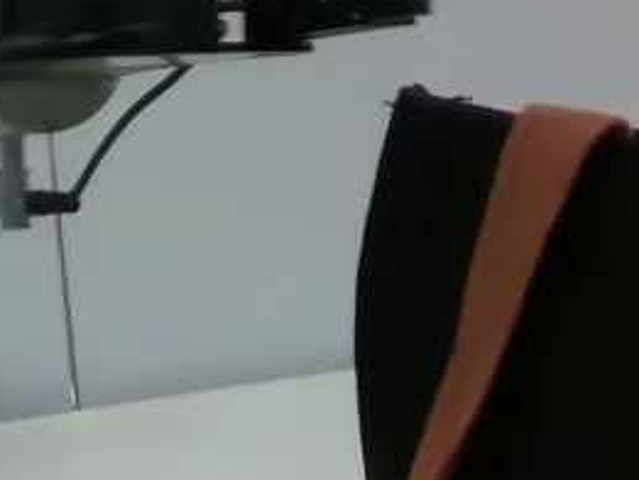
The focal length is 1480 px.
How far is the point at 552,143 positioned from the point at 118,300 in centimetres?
56.6

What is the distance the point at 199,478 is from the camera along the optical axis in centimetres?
71.5

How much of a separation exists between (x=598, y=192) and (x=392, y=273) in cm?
7.5

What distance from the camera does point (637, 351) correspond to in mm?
280

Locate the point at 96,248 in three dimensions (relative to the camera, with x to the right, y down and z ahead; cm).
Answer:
(-12.7, 0.5, 84.1)

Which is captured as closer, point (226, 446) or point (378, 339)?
point (378, 339)

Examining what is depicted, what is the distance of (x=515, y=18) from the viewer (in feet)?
2.959

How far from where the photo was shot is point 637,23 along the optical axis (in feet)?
3.044

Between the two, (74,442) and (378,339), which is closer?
(378,339)

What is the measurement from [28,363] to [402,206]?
522 mm

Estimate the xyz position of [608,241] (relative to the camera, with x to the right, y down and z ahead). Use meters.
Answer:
(0.055, 0.000, 0.293)

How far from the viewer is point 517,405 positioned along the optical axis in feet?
0.977

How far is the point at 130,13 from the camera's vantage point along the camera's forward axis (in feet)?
1.384

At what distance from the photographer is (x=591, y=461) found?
0.919ft

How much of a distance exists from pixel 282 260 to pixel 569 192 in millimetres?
585

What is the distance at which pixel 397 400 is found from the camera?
14.23 inches

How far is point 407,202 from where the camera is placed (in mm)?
354

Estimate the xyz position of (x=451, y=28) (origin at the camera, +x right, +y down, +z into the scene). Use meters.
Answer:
(0.078, -0.126, 0.890)

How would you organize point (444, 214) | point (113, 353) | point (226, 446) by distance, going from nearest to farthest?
point (444, 214) < point (226, 446) < point (113, 353)

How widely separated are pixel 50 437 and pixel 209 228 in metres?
0.154

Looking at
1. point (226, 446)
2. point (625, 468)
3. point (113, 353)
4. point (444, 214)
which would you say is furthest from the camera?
point (113, 353)

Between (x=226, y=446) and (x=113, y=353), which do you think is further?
(x=113, y=353)

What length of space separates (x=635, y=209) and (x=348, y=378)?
58.6 cm
